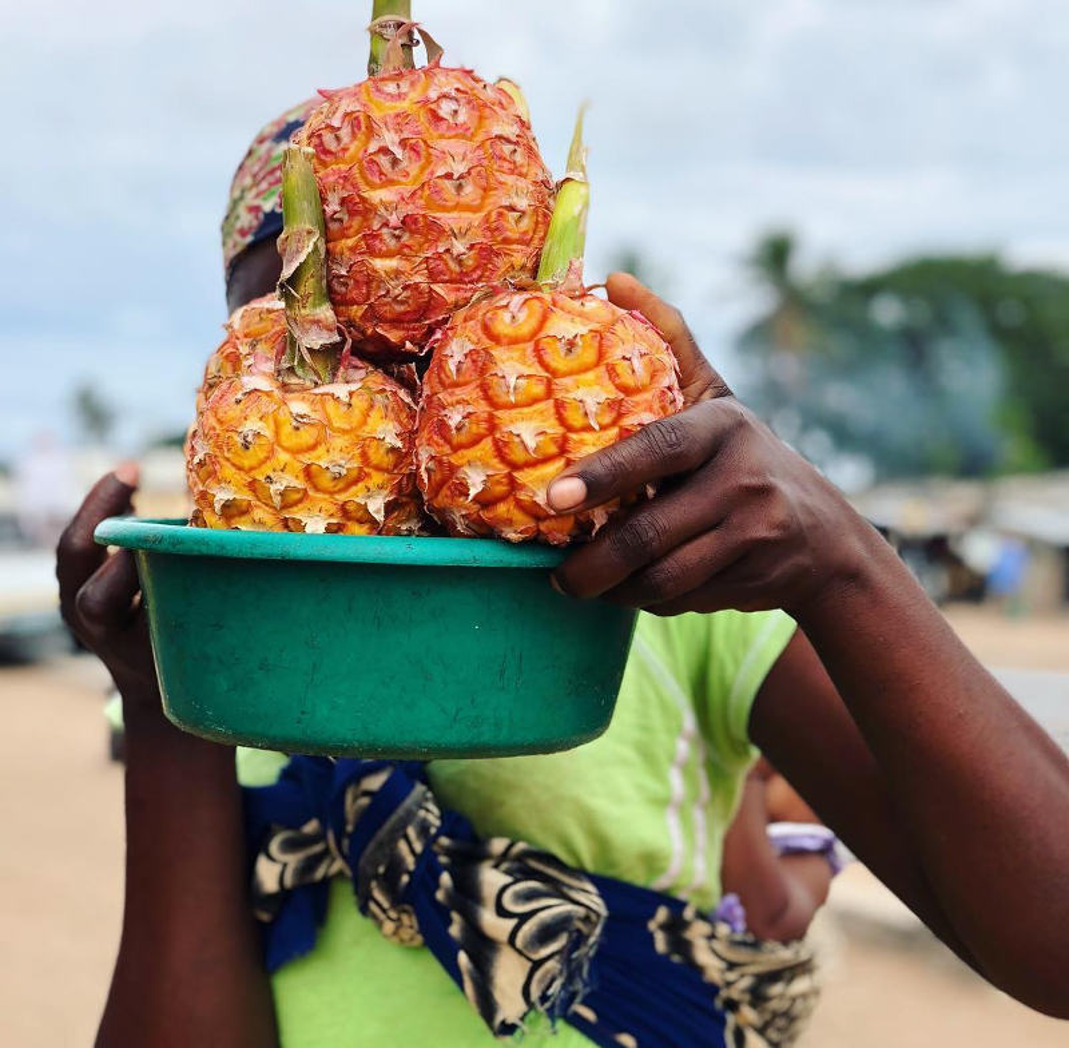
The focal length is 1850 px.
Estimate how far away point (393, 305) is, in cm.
83.4
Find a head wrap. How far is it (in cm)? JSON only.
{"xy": [259, 186], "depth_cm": 110.7}
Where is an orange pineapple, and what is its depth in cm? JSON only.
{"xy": [536, 390], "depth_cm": 77.7}
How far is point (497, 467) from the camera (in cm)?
77.7
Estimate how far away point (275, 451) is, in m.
0.796
